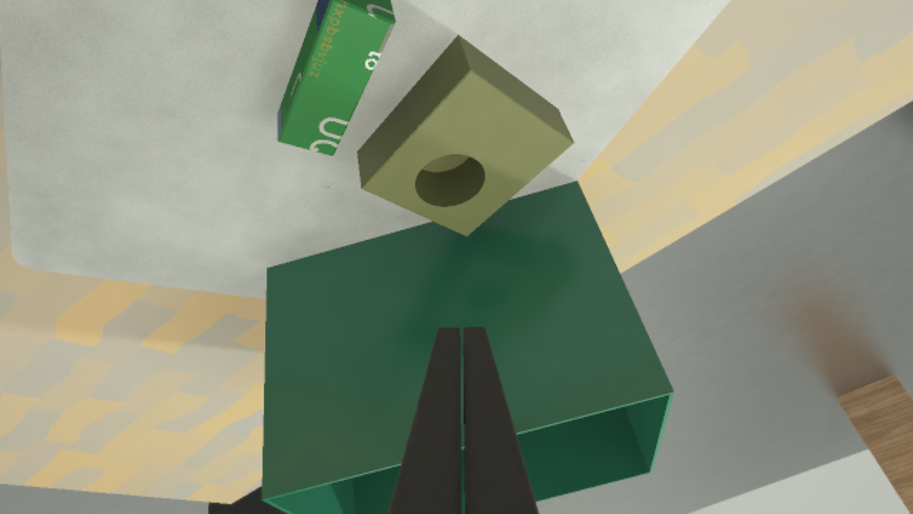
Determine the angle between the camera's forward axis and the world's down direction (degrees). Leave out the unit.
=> 52
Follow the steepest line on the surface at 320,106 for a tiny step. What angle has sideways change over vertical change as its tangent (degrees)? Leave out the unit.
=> 90
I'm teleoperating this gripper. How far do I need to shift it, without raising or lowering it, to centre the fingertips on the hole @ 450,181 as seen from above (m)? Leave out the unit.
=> 0.046
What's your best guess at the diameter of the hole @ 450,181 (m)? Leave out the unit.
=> 0.030
